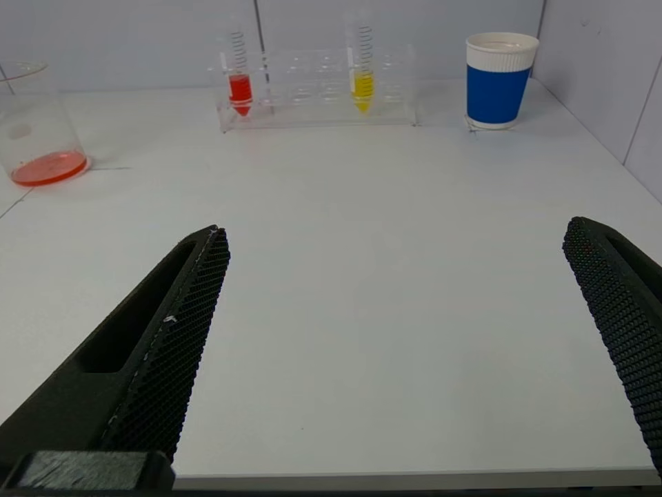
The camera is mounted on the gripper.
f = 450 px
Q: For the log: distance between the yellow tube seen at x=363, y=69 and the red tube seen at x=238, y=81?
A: roughly 147 millimeters
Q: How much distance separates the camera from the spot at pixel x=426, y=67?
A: That's 665 millimeters.
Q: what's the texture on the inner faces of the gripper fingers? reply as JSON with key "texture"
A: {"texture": "small raised bumps in a grid"}
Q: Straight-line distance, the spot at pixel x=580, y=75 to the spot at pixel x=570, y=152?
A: About 126 millimeters apart.
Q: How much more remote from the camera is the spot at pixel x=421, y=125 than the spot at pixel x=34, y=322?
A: by 220 millimeters
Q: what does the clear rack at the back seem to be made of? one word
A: Plastic
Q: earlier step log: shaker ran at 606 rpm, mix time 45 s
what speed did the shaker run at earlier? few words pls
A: 606 rpm
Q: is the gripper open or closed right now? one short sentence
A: The gripper is open.
